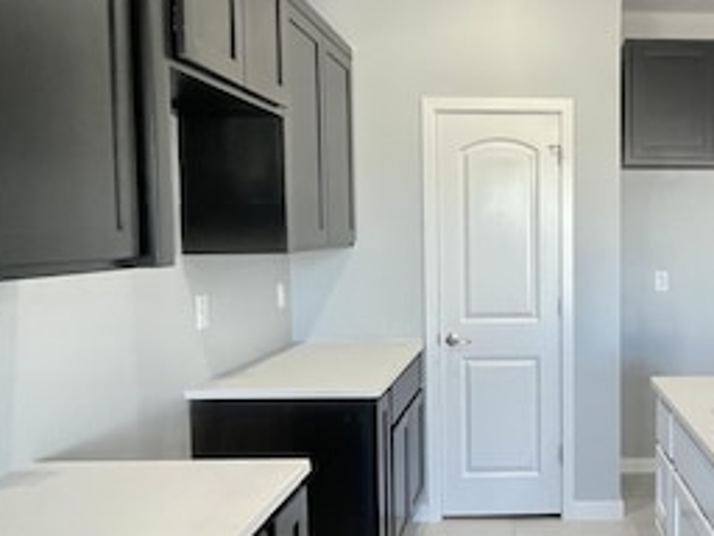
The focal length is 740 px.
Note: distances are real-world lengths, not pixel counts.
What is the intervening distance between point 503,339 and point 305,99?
4.97 ft

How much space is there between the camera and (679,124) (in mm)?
3786

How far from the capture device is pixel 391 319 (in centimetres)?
377

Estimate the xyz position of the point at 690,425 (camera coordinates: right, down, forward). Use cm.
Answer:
(94, 45, 195)

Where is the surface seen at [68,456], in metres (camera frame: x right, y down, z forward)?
(-0.68, 0.47, 2.11)

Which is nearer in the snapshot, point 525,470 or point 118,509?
point 118,509

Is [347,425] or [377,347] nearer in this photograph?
[347,425]

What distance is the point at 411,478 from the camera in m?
3.30

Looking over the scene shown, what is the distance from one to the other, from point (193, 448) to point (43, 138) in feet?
5.13

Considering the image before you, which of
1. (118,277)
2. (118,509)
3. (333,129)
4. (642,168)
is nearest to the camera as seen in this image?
(118,509)

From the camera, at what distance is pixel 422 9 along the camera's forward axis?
3.70 meters

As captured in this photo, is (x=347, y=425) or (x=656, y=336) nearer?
(x=347, y=425)

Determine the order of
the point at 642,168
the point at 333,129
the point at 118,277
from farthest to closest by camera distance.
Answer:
the point at 642,168 > the point at 333,129 > the point at 118,277

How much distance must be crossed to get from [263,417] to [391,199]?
141 cm

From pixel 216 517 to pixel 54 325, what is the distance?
77cm

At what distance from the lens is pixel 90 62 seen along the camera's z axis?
5.22ft

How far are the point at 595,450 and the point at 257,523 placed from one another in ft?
8.24

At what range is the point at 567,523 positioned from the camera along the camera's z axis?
355cm

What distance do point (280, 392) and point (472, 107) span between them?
172 centimetres

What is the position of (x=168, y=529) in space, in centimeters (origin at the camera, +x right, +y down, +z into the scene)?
(-32, 48, 149)

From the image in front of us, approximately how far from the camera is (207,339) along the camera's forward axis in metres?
2.93

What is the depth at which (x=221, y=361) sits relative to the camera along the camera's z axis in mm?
3043

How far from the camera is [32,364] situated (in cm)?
199
